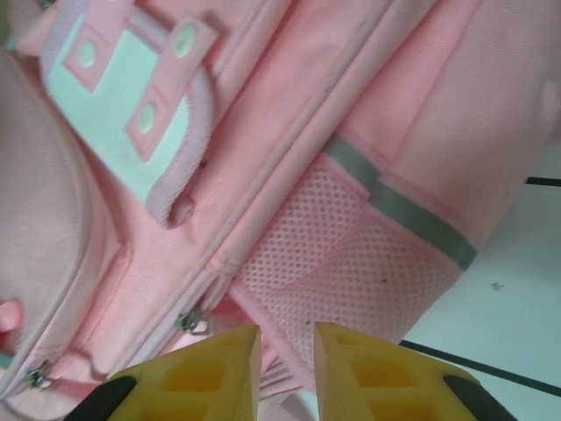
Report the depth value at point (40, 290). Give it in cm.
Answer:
~16.6 centimeters
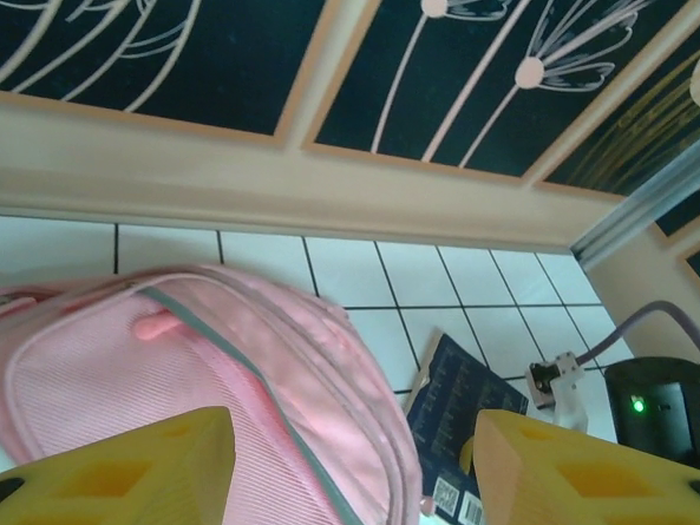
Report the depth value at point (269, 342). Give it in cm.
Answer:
~31.4 centimeters
